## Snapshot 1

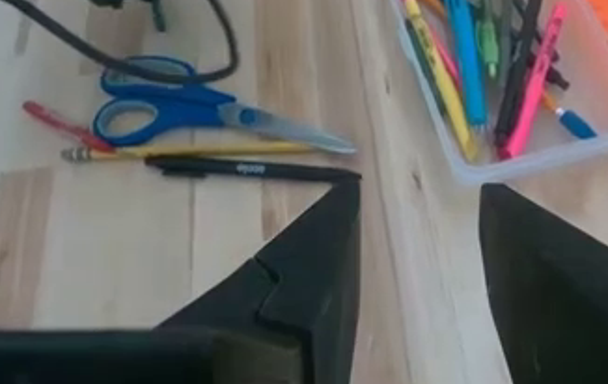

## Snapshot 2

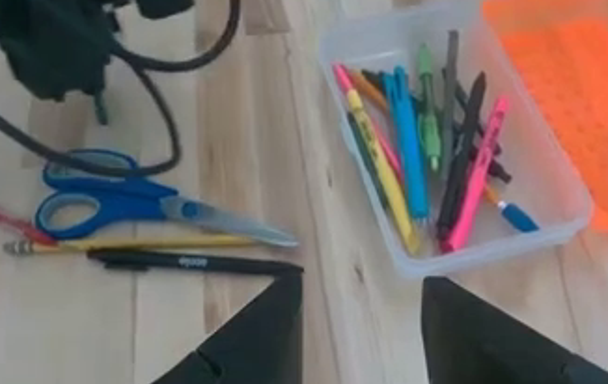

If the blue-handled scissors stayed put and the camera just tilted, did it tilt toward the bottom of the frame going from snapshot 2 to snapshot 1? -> yes
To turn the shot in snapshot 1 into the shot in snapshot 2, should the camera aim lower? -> no
